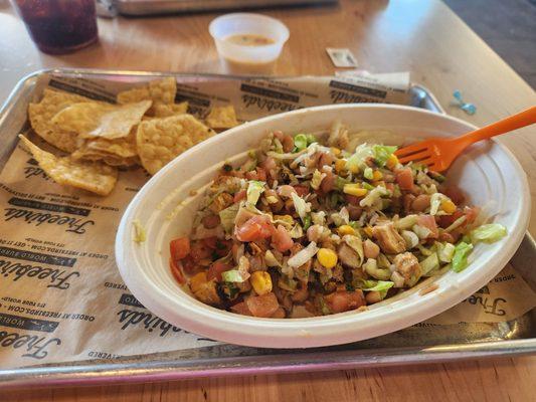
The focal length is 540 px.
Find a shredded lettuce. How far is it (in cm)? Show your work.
Position in the image: (488, 233)
Edges: (470, 236), (505, 229)
Size in the image = √((505 − 470)² + (236 − 229)²) = 36 px
Physical size ≈ 2.0 cm
Depth = focal length × physical size ÷ size in the image = 540 × 2.0 ÷ 36 = 30.0 cm
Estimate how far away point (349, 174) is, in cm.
33.3
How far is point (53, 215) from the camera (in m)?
0.35
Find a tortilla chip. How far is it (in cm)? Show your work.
Position in the image: (101, 119)
Edges: (52, 122), (143, 115)
Size in the image = √((143 − 52)² + (122 − 115)²) = 91 px
Physical size ≈ 6.5 cm
Depth = focal length × physical size ÷ size in the image = 540 × 6.5 ÷ 91 = 38.6 cm
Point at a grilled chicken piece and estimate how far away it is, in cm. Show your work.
Position in the image: (388, 238)
Edges: (376, 225), (401, 251)
Size in the image = √((401 − 376)² + (251 − 225)²) = 36 px
Physical size ≈ 2.0 cm
Depth = focal length × physical size ÷ size in the image = 540 × 2.0 ÷ 36 = 30.0 cm
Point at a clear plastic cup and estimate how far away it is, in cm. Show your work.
Position in the image: (248, 28)
Edges: (210, 33), (285, 41)
Size in the image = √((285 − 210)² + (41 − 33)²) = 75 px
Physical size ≈ 6.7 cm
Depth = focal length × physical size ÷ size in the image = 540 × 6.7 ÷ 75 = 48.2 cm
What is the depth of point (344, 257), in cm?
29.5
